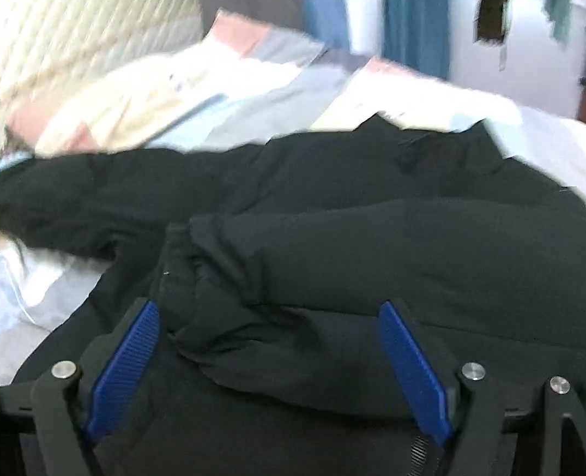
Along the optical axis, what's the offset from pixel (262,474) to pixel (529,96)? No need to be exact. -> 151 cm
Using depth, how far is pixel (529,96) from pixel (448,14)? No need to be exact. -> 77 cm
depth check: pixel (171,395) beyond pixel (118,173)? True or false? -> false
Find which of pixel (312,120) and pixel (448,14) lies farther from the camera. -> pixel (448,14)
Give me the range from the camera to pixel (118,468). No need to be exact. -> 16 cm
